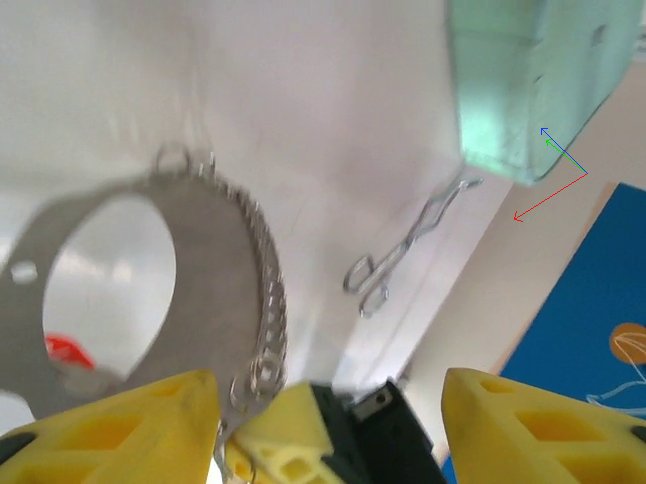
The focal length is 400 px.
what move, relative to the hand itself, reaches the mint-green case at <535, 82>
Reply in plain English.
That's 7.3 inches to the right, 1.9 inches up and 12.2 inches forward.
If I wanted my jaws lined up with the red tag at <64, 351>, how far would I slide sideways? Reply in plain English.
6.6 inches to the left.
